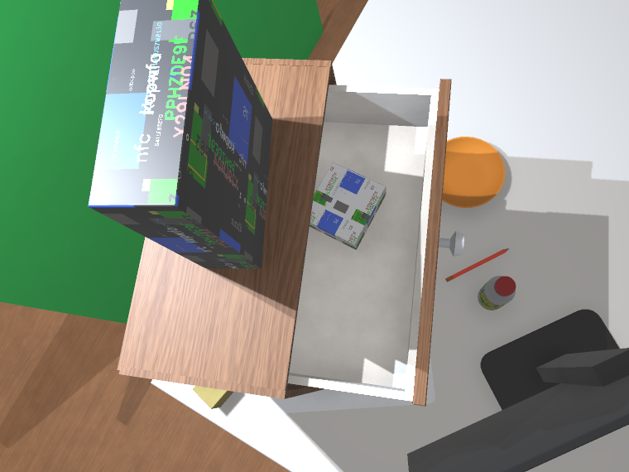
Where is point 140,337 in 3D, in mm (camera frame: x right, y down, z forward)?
(-179, 104, 538)

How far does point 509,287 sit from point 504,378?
18.6 centimetres

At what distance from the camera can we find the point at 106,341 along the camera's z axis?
5.494 ft

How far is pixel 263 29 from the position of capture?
146.4cm

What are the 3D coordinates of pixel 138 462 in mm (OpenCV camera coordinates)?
(-524, 675, 1564)

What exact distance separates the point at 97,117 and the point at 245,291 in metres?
0.692

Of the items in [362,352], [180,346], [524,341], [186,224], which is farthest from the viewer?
[524,341]

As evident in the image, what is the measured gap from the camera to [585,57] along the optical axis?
1.016m

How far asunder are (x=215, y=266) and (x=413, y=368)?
0.728ft

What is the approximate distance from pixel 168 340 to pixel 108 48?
694 millimetres

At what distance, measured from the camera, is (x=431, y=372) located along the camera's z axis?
917 millimetres

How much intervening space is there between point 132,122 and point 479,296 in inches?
28.31

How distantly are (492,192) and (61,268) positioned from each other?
0.913 m

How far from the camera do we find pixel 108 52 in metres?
0.996

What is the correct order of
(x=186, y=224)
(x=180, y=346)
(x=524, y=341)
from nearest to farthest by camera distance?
(x=186, y=224) < (x=180, y=346) < (x=524, y=341)

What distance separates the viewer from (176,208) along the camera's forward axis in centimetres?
33.5

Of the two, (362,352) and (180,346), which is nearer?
(180,346)

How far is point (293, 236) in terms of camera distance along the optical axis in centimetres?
53.9

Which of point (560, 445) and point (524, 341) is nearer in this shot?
point (560, 445)

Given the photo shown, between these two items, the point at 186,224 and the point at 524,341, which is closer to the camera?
the point at 186,224

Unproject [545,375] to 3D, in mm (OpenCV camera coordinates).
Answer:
(374, 225, 845)

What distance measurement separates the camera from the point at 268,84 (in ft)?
1.929

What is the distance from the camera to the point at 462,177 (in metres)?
0.991
